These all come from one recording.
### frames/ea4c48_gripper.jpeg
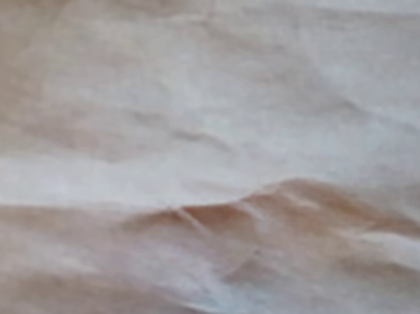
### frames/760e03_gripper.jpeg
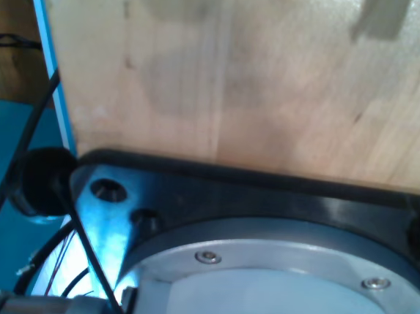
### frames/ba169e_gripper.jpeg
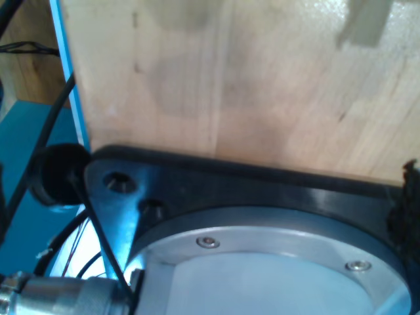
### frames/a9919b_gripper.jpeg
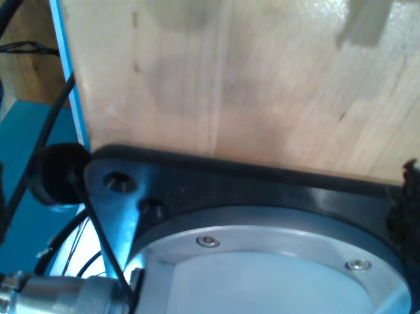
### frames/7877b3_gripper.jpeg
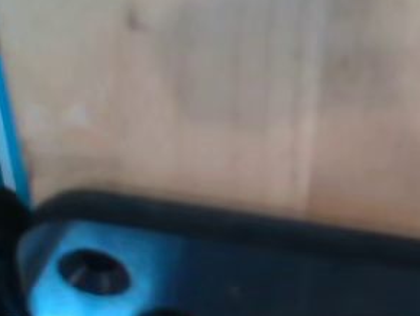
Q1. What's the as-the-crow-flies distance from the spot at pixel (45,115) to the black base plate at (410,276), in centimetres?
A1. 5.5

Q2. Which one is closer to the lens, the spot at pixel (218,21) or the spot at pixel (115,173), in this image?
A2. spot at pixel (218,21)

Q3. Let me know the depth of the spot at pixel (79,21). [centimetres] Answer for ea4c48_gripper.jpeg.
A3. 20.3

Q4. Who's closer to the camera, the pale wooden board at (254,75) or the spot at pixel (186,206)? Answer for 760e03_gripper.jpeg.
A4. pale wooden board at (254,75)

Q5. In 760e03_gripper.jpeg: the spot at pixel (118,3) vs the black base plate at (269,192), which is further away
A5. black base plate at (269,192)

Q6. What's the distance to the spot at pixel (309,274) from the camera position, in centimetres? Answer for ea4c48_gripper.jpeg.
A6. 25.1

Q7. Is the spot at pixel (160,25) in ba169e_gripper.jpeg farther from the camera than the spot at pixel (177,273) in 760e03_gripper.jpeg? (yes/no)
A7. No.

